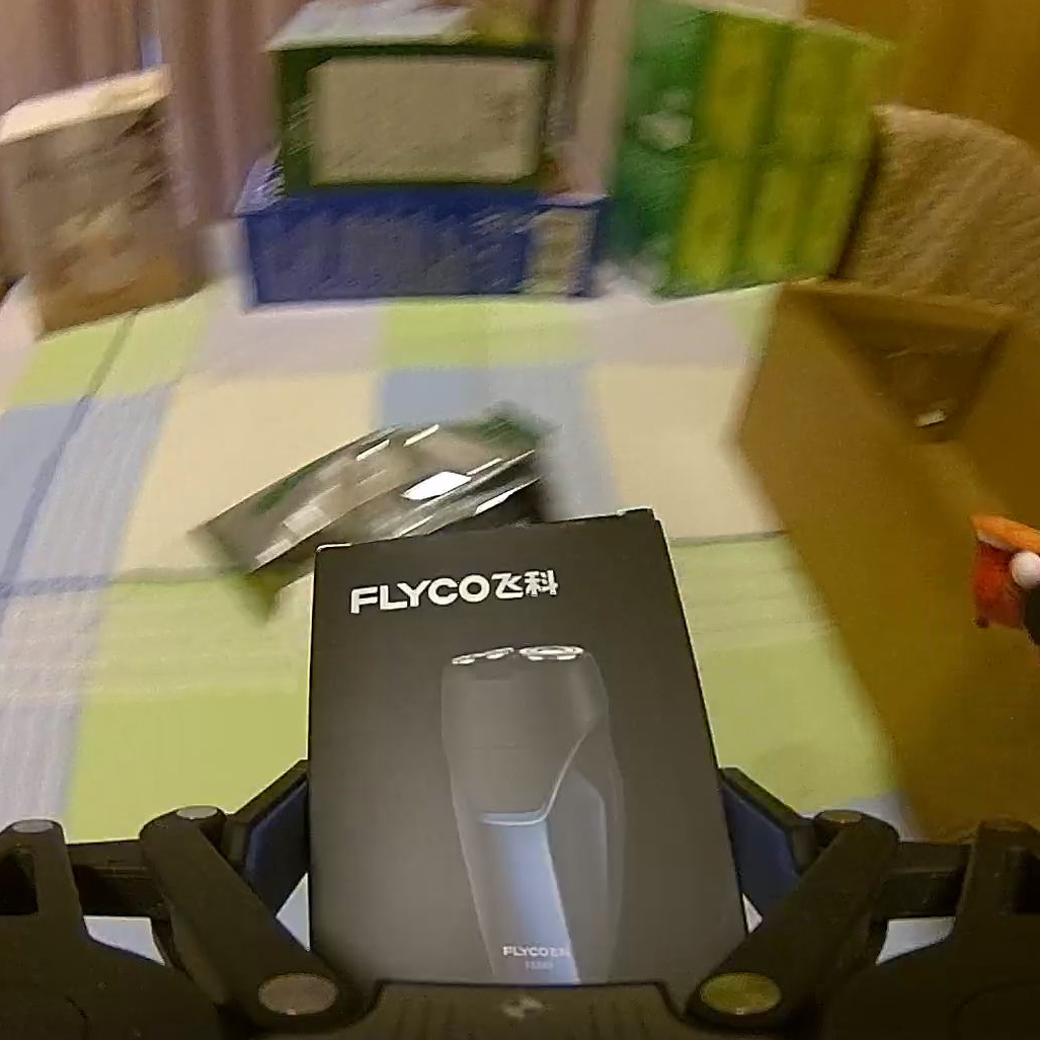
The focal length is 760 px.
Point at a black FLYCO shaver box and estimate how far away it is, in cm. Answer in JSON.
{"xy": [515, 796], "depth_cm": 13.2}
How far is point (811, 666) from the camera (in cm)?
38.4
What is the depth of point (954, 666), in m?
0.290
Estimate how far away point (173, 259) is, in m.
0.518
